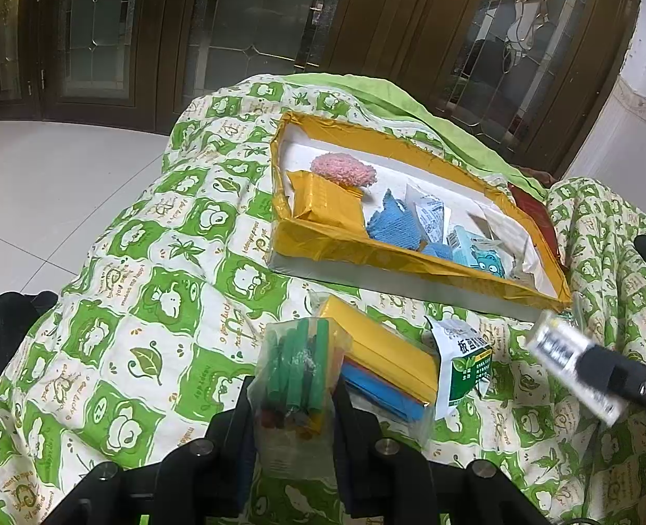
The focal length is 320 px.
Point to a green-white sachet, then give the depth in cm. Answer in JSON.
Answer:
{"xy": [465, 363], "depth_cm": 16.7}

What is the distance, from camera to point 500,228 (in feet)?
1.014

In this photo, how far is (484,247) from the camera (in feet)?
0.918

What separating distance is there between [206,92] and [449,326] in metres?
1.279

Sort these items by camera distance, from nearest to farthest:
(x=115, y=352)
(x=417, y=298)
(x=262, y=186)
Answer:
(x=115, y=352), (x=417, y=298), (x=262, y=186)

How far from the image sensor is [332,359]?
0.351ft

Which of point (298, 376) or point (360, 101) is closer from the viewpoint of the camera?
point (298, 376)

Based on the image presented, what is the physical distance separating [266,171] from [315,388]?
0.747 ft

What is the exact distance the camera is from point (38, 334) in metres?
0.157

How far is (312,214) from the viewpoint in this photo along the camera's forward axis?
0.207m

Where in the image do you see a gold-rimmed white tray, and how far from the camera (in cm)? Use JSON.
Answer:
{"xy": [415, 259], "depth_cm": 19.0}

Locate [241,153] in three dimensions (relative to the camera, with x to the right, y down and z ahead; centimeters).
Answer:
(-7.7, -10.8, 29.5)

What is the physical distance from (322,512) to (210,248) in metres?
0.166

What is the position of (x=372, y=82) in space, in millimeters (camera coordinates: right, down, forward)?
(91, -314, 490)

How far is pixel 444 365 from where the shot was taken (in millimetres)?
163

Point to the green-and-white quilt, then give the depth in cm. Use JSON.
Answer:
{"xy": [129, 316], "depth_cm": 15.7}

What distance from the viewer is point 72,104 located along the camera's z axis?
1.094 m

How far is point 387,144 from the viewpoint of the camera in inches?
13.18

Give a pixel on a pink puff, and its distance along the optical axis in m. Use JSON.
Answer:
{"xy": [343, 173], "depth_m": 0.258}

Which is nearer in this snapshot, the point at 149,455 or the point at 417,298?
the point at 149,455

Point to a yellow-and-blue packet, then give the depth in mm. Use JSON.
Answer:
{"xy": [384, 363], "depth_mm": 159}

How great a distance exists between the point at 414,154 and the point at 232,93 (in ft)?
0.804
